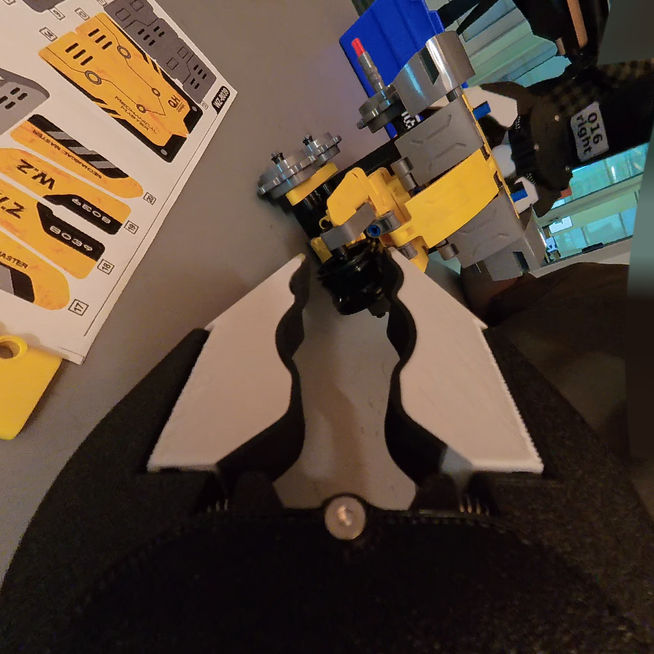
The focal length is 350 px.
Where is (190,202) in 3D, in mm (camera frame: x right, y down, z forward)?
(-64, -61, 168)

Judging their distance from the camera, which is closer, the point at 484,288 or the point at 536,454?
the point at 536,454

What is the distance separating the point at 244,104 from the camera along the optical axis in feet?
0.726

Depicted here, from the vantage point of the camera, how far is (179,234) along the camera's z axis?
16.0 cm

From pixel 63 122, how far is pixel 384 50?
0.395 m

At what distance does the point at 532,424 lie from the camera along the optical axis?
6.9cm

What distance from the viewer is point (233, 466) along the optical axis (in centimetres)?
6.7

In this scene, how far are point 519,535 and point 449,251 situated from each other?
0.147 m

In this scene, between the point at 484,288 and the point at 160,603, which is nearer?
the point at 160,603

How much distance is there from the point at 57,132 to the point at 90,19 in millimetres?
68

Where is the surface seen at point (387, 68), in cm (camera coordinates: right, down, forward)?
(7.5, -31.7, 39.7)

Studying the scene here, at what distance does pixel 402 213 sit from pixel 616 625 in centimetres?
15.4

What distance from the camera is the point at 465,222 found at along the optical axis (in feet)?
0.522

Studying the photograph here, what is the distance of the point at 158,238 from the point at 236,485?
0.119m

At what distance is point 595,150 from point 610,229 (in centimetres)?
528.1

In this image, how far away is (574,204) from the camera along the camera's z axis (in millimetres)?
4243

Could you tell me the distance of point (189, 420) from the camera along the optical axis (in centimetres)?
7.5

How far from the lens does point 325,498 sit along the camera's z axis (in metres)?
0.188

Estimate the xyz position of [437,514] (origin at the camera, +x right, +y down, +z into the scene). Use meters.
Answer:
(0.017, 0.027, 0.054)

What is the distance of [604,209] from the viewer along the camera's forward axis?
4.148 meters
